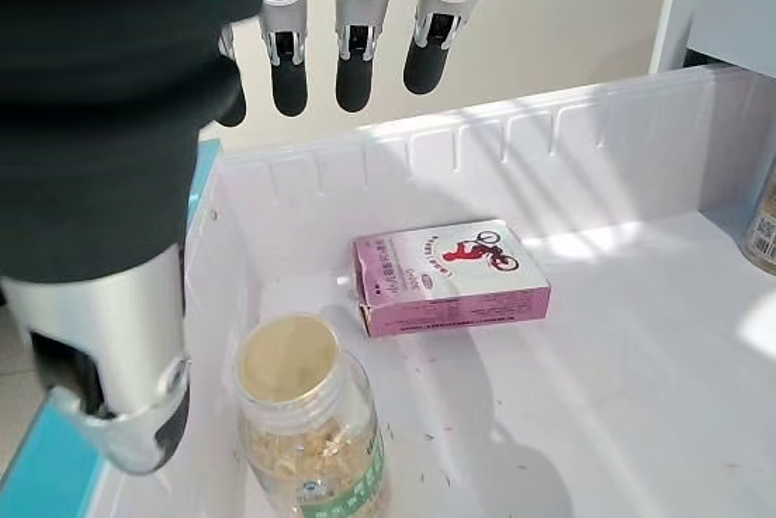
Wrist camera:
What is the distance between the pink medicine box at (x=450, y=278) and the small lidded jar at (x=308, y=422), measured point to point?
15.0 cm

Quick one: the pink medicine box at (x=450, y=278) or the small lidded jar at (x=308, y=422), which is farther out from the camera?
the pink medicine box

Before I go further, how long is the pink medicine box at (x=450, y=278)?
11.2 cm

